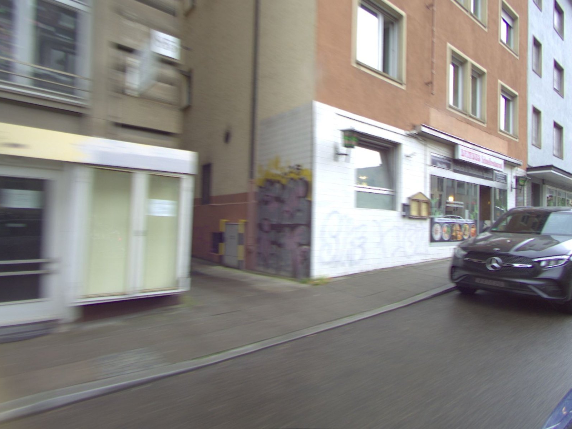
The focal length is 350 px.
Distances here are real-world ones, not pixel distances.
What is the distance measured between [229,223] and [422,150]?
5.56 meters

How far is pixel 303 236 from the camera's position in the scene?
7336 millimetres

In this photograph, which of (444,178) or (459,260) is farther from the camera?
(444,178)

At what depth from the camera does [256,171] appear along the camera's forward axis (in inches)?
347

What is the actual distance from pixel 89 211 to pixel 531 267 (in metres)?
6.35

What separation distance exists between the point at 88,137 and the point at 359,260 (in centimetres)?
576

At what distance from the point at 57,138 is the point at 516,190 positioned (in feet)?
50.2

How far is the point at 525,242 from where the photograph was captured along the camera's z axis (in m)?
5.49

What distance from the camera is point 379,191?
8794 millimetres

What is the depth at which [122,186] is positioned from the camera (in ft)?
15.8

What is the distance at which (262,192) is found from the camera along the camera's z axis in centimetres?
857

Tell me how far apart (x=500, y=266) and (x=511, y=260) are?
191mm

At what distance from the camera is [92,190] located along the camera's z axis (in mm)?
4468

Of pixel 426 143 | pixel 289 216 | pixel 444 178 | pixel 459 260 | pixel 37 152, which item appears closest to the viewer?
pixel 37 152

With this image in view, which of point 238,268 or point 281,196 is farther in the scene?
point 238,268

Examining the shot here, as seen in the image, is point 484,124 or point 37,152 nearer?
point 37,152

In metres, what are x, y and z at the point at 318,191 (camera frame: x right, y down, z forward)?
(0.66, -0.45, 7.23)

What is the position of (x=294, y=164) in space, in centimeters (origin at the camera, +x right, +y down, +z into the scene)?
(18, -104, 762)

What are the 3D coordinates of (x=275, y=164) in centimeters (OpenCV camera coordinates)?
(-25, -110, 818)

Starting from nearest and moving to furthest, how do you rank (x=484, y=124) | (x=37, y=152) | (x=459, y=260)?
(x=37, y=152) < (x=459, y=260) < (x=484, y=124)

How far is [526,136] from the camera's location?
48.0 ft

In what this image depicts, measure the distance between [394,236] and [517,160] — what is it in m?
8.23

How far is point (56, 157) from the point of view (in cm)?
410
